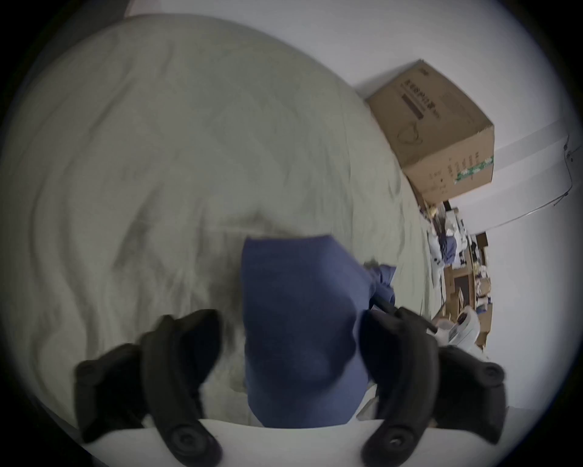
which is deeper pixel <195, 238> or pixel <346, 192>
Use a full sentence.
Comparing pixel <346, 192> and pixel <195, 238>, the more distant object is pixel <346, 192>.
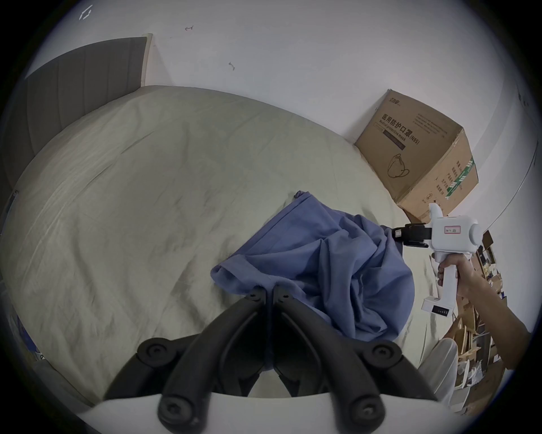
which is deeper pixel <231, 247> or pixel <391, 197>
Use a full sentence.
Comparing pixel <391, 197> and pixel <231, 247>, the more distant object is pixel <391, 197>.
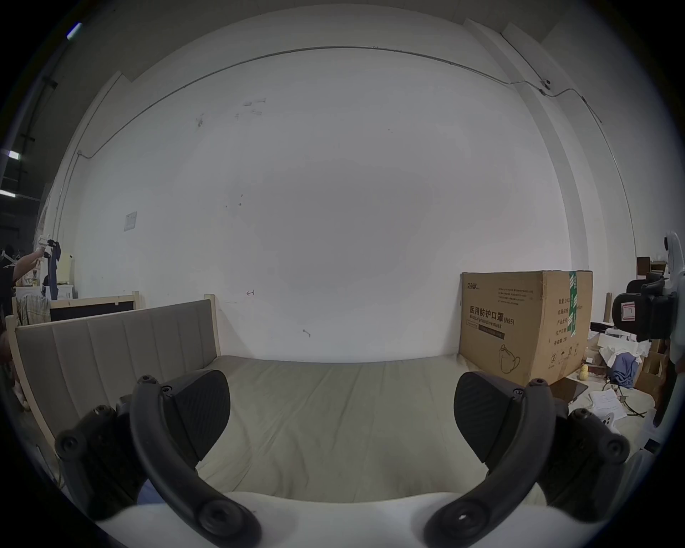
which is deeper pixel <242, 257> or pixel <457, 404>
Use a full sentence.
Comparing pixel <457, 404> and pixel <242, 257>, the more distant object is pixel <242, 257>.
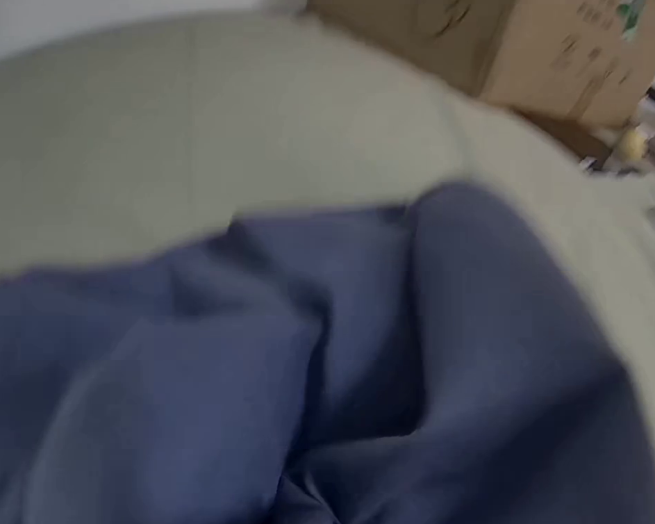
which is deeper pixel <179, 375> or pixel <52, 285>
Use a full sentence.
Comparing pixel <52, 285> and pixel <179, 375>, the more distant object is pixel <52, 285>.
